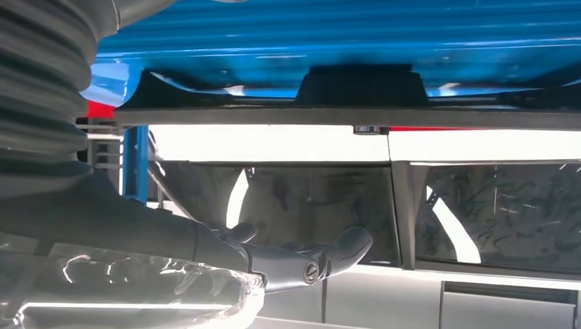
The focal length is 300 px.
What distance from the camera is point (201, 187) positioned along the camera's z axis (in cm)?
63.3

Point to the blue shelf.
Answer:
(329, 34)

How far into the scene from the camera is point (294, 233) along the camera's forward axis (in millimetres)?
608

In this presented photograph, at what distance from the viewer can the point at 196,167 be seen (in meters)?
0.627

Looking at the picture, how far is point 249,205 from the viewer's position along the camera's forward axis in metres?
0.619

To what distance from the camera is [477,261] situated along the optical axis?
23.70 inches
